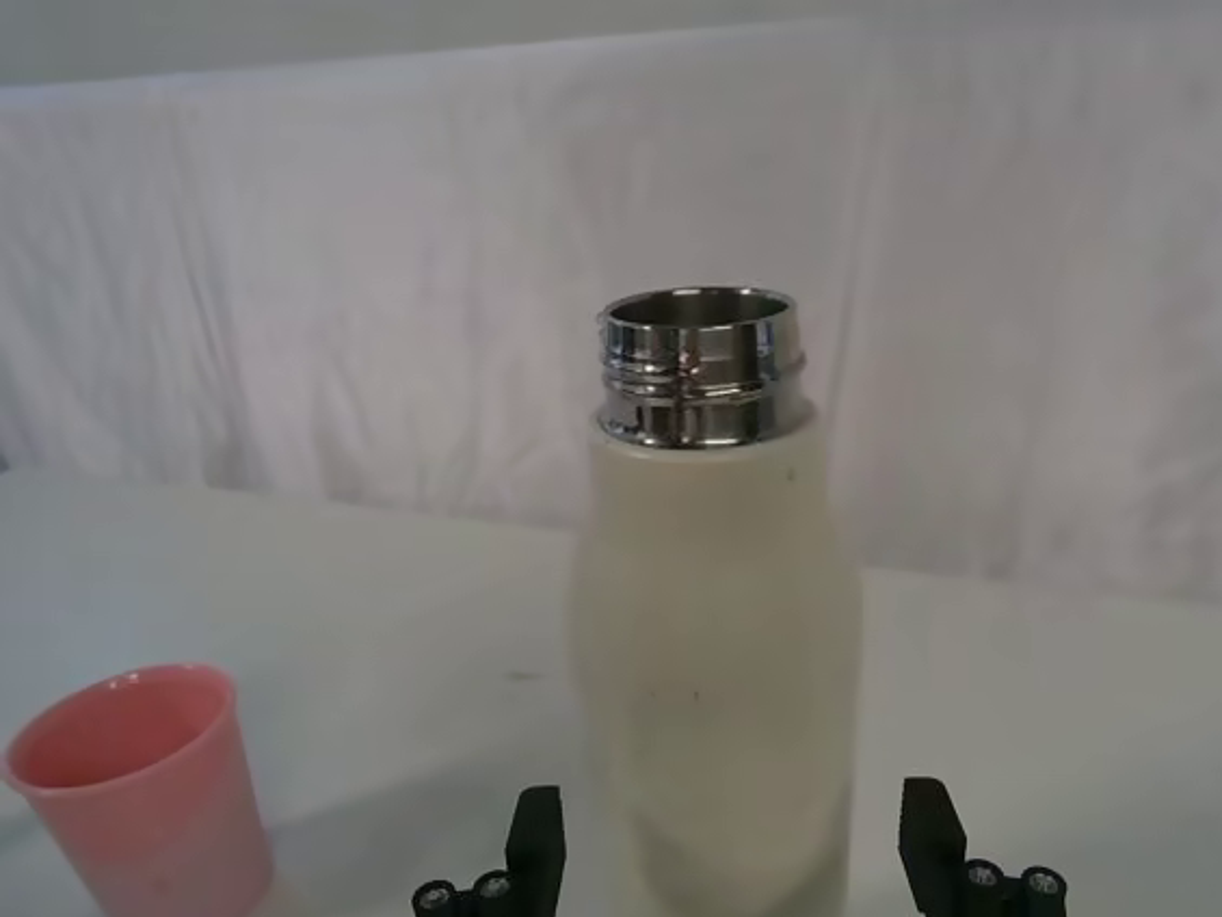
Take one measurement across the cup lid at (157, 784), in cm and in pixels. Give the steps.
True span ≈ 9.9 cm
Endpoints: (88, 689), (250, 911)
Span in the image = √((250 − 88)² + (911 − 689)²) = 275 px
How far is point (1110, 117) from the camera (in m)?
0.45
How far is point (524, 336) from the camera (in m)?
0.61
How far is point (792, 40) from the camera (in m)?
0.48
